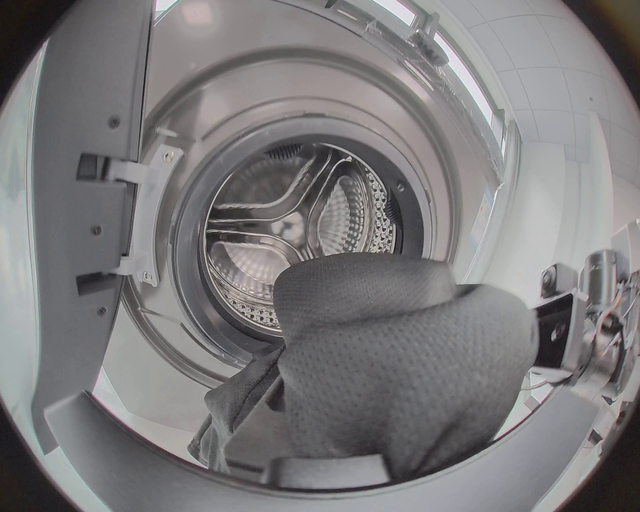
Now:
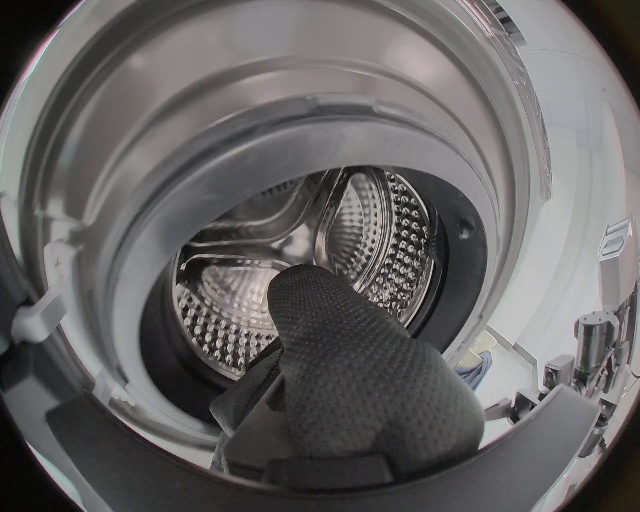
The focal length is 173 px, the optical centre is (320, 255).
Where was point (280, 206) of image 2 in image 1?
[281, 194]
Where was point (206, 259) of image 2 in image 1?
[216, 234]
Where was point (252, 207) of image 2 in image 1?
[259, 194]
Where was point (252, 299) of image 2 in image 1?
[249, 273]
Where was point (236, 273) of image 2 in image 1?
[241, 250]
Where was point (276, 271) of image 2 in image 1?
[275, 251]
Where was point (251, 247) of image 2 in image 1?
[254, 226]
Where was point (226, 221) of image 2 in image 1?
[235, 203]
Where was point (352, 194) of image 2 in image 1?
[340, 192]
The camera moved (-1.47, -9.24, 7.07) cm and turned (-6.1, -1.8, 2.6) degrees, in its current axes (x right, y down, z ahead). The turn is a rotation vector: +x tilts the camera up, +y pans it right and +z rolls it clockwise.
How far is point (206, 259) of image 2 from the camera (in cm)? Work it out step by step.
Same point in image 1: (216, 234)
Lens distortion: too large to triangulate
Depth ≈ 32.2 cm
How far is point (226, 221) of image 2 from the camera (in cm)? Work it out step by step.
Same point in image 1: (235, 203)
Lens distortion: too large to triangulate
Depth ≈ 30.3 cm
